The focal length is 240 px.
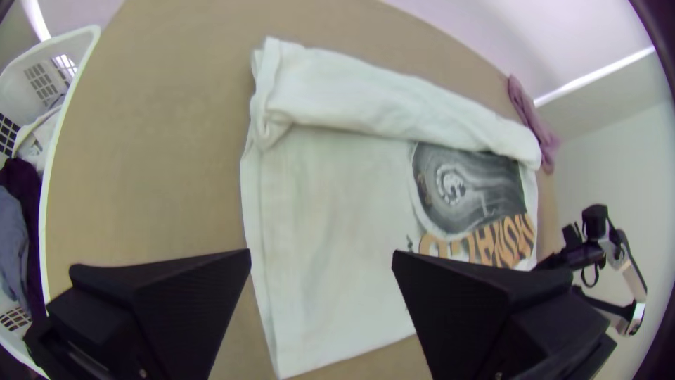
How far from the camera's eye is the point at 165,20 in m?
0.223

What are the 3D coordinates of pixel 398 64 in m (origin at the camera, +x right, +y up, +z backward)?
(0.126, 0.211, -0.338)

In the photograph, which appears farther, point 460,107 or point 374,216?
point 460,107

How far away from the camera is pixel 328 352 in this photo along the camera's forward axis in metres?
0.223

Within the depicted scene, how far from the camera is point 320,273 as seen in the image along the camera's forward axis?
0.777 ft

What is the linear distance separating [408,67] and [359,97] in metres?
0.168

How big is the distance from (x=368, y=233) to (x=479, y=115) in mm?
314

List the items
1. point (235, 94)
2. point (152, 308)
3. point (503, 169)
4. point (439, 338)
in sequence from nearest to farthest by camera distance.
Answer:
point (152, 308) < point (439, 338) < point (235, 94) < point (503, 169)

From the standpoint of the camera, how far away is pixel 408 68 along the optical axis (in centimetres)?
34.4

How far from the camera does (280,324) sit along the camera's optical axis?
21.4cm

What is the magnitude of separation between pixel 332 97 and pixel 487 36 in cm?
65.1

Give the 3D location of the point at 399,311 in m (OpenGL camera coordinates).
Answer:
(0.096, -0.141, -0.259)

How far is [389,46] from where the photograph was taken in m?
0.341

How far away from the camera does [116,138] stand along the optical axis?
0.187 m

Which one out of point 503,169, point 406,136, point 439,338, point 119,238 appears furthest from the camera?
point 503,169

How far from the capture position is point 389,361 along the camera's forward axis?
24.4 centimetres

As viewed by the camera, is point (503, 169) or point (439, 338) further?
point (503, 169)

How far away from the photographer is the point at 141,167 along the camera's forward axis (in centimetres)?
19.5

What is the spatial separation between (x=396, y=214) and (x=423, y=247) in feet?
0.199

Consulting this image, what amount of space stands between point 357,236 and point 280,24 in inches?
11.89

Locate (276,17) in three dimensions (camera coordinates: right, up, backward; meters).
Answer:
(-0.064, 0.257, -0.279)

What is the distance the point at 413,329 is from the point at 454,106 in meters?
0.338

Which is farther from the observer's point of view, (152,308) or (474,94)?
(474,94)
